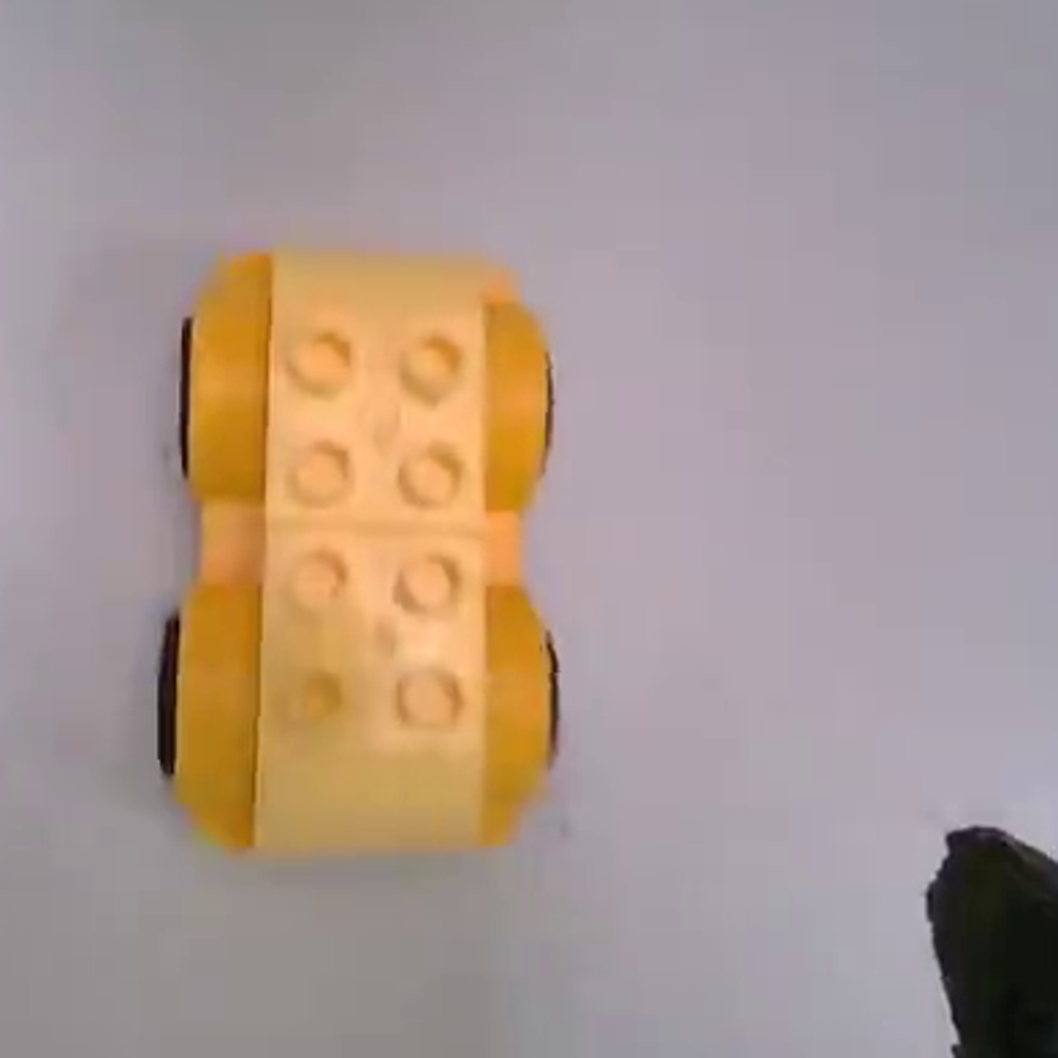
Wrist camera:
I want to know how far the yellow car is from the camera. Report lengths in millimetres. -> 152 mm
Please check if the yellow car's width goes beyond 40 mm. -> yep
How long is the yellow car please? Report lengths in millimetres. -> 90 mm
